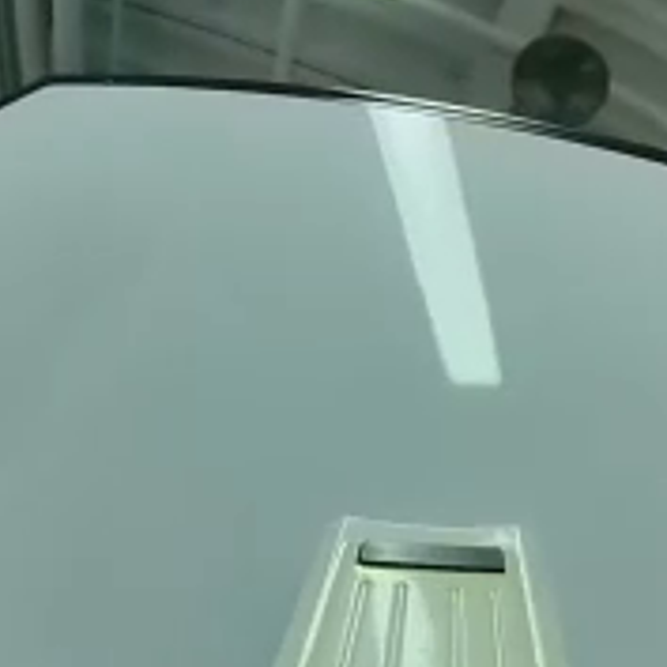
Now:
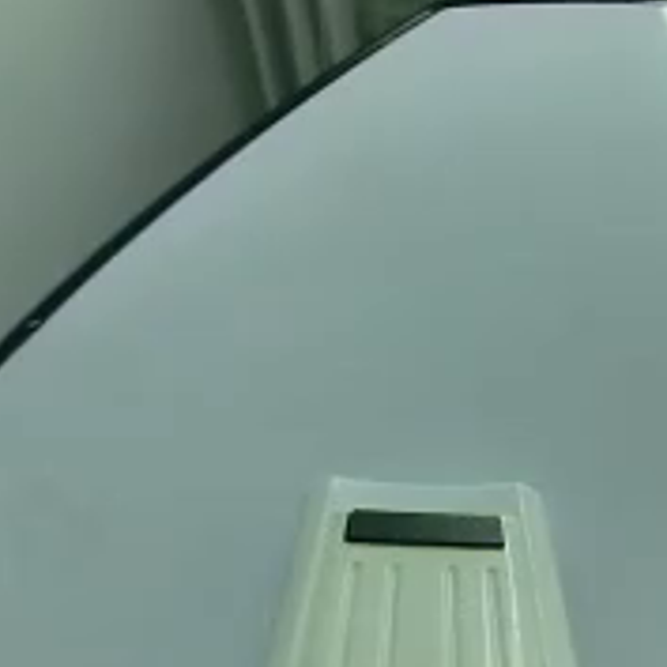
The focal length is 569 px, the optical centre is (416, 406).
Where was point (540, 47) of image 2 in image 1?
[64, 133]
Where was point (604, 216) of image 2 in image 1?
out of view
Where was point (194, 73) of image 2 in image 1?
out of view
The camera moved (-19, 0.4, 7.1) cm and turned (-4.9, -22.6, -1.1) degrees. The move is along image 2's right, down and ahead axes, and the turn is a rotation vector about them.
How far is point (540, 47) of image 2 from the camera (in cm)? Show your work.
In image 1: (64, 133)
Lens distortion: too large to triangulate
Depth ≈ 35.5 cm
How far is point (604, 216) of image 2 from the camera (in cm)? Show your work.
In image 1: out of view, so can't triangulate
Depth ≈ 22.0 cm
